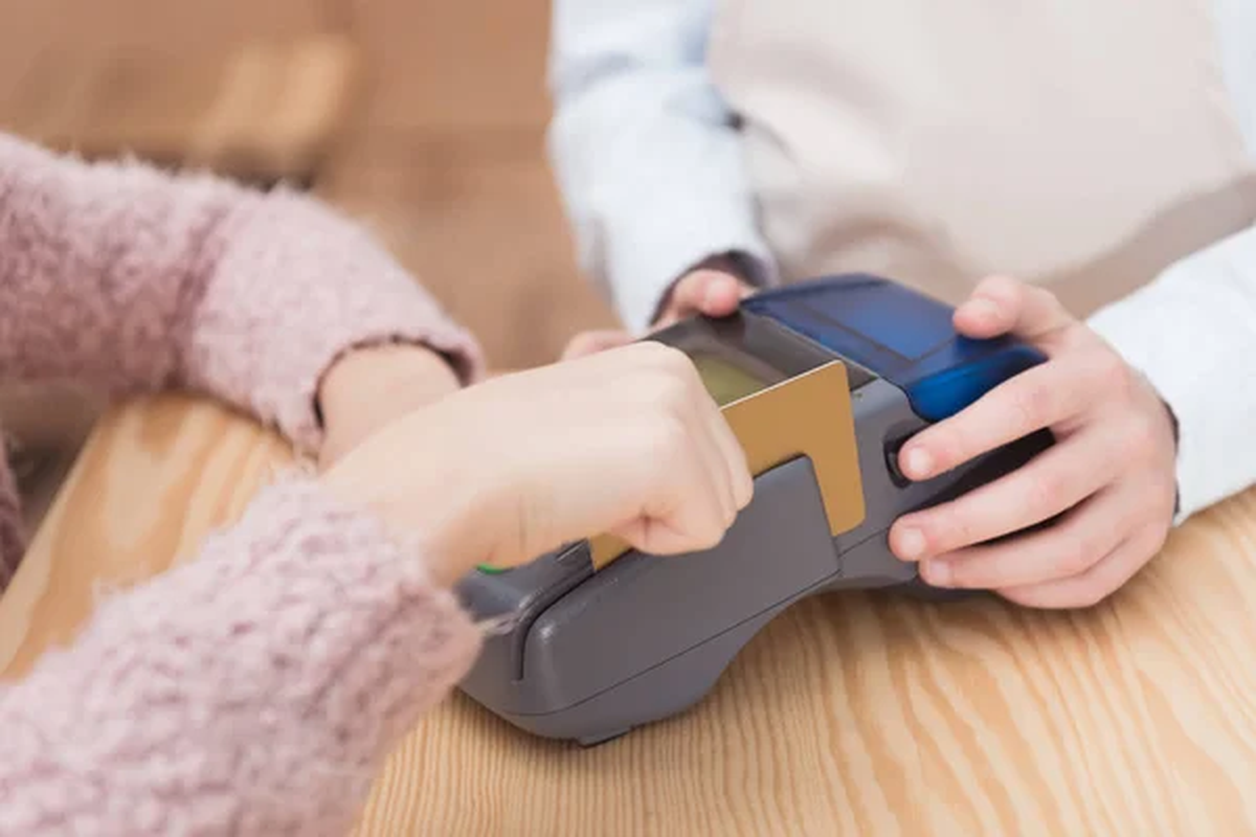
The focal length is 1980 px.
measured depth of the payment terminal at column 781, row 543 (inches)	22.2
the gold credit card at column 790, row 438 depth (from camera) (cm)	55.9
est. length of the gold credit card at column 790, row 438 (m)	0.083
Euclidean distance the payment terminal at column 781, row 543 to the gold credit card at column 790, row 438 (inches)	1.2
